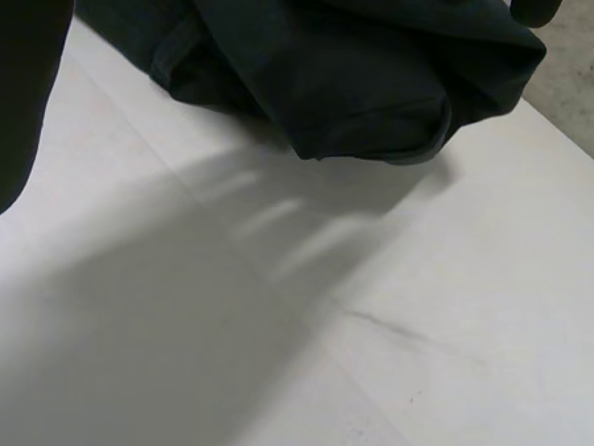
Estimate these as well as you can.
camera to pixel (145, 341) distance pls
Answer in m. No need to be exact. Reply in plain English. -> It's about 0.19 m away.
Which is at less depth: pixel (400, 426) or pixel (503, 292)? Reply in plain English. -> The nearer one is pixel (400, 426).
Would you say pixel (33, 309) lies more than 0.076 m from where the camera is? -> yes
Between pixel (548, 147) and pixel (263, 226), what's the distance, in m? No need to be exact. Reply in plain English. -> Around 0.42 m, point to point.
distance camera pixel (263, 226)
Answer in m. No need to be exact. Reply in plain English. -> Approximately 0.24 m.
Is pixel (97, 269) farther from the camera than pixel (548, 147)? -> no
